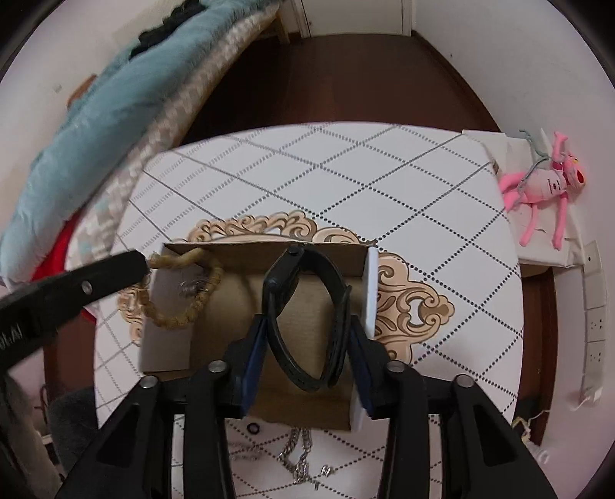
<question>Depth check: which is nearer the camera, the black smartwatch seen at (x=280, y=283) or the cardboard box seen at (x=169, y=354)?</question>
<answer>The black smartwatch</answer>
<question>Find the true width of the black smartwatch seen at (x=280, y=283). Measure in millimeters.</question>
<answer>40 mm</answer>
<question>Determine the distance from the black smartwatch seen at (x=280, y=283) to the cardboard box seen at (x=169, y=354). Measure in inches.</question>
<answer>6.1 in</answer>
